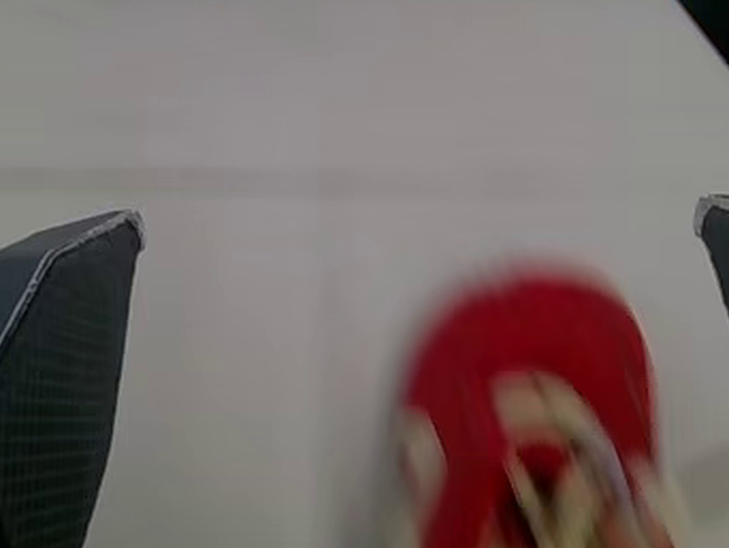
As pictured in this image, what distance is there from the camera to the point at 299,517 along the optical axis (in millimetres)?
240

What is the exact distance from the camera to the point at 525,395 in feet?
0.77

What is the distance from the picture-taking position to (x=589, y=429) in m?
0.23

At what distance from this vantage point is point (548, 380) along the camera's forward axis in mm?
243

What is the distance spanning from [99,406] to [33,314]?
0.02 meters

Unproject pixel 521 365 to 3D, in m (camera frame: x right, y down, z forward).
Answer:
(0.044, 0.026, 0.245)

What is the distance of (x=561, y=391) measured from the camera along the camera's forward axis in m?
0.24

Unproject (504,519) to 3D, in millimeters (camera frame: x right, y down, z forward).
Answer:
(32, 57, 203)

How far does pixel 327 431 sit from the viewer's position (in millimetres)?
261

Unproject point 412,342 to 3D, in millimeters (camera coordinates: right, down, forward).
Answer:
(15, 23, 290)

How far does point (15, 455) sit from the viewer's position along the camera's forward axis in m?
0.07

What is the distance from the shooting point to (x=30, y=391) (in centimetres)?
7.0

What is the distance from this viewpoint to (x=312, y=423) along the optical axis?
0.862ft
